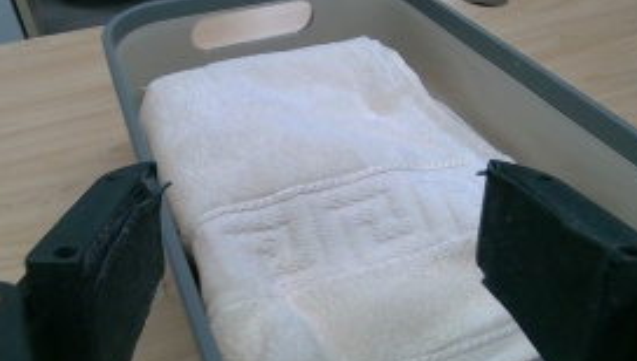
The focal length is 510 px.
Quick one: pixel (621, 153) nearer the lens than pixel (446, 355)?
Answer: no
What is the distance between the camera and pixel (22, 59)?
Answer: approximately 15.9 inches
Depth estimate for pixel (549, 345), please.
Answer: approximately 3.4 inches
